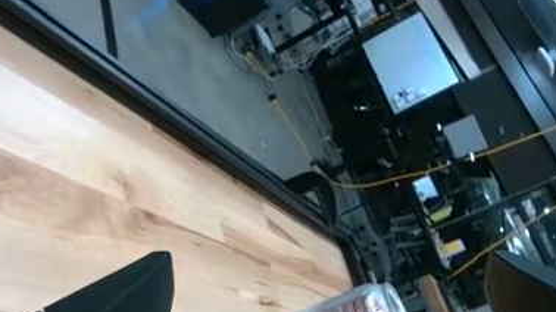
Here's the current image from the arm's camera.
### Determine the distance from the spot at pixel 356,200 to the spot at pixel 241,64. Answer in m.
1.338

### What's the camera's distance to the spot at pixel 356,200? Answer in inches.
144.2

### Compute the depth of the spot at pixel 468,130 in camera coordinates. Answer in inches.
135.2

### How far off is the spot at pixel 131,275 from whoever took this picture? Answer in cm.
8.9

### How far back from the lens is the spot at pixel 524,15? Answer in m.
3.845

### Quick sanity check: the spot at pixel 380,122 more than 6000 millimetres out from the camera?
Nope

